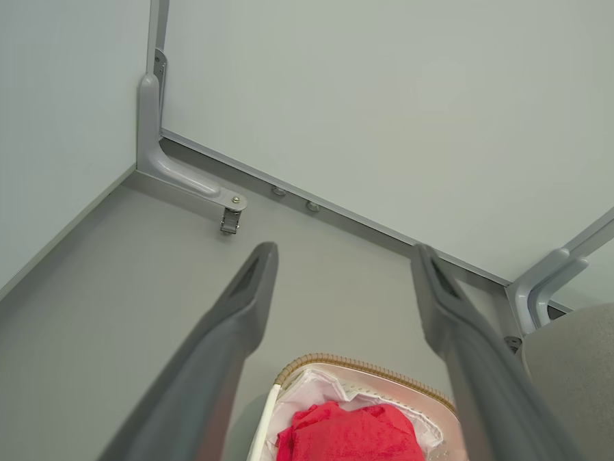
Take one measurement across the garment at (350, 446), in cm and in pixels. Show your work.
Real span ≈ 17.6 cm
Endpoints: (279, 446), (418, 446)
Span in pixels = 418 − 279 = 139 px
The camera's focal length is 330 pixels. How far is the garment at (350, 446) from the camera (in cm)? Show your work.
Depth = focal length × real span ÷ span in pixels = 330 × 17.6 ÷ 139 = 41.8 cm
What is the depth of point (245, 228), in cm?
72.6
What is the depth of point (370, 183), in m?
0.73
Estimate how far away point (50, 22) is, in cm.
29.7
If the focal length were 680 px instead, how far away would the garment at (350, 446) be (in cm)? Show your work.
Depth = focal length × real span ÷ span in pixels = 680 × 17.6 ÷ 139 = 86.1 cm
